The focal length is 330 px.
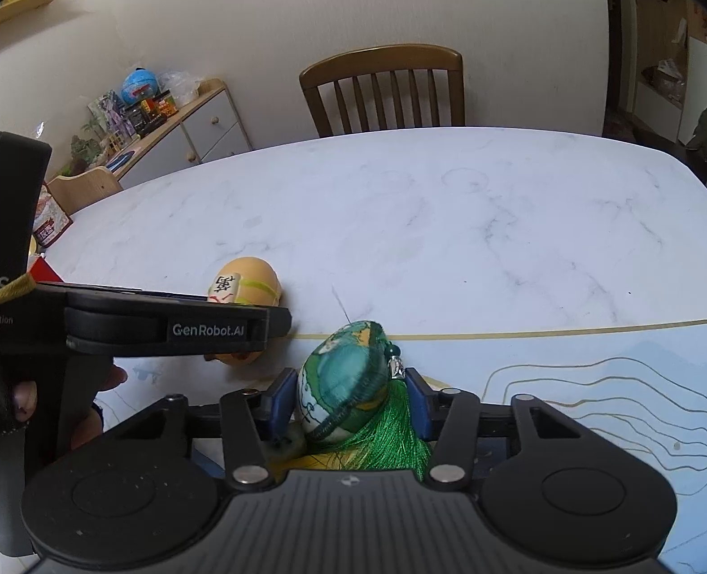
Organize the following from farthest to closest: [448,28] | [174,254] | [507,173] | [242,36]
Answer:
[242,36]
[448,28]
[174,254]
[507,173]

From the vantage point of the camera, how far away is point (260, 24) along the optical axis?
758 mm

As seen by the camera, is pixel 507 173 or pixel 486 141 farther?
pixel 486 141

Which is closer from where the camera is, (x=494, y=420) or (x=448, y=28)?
(x=494, y=420)

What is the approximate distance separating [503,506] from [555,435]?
0.116 feet

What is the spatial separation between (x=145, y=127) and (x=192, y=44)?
0.370 metres

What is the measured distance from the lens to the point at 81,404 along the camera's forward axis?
0.107 meters

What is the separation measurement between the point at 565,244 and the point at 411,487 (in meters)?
0.235

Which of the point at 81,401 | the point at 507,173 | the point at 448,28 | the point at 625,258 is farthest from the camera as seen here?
the point at 448,28

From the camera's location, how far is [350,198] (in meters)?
0.308

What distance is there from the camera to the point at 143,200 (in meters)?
0.455

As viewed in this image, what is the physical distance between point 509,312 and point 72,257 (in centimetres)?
61.8

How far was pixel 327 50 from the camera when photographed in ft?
2.698

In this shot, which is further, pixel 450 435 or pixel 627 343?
pixel 627 343

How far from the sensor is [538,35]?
2.182ft

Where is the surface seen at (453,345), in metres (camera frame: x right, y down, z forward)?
(0.059, 0.034, 0.190)

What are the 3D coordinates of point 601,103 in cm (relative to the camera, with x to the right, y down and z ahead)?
(82.6, -61.7, 76.3)

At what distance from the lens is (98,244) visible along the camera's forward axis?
0.410 m

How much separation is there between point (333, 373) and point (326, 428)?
20 millimetres

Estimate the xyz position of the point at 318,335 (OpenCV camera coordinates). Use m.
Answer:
(-0.023, 0.031, 0.216)

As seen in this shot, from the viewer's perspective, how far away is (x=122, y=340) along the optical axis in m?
0.089

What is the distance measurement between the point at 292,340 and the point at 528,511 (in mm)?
189

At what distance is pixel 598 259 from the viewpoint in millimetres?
202
